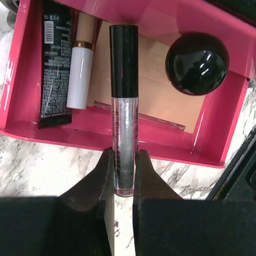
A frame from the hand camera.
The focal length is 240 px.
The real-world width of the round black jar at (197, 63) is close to 3.0 centimeters.
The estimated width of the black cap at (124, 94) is 1.3 centimeters.
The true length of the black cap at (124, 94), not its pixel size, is 3.4 centimeters.
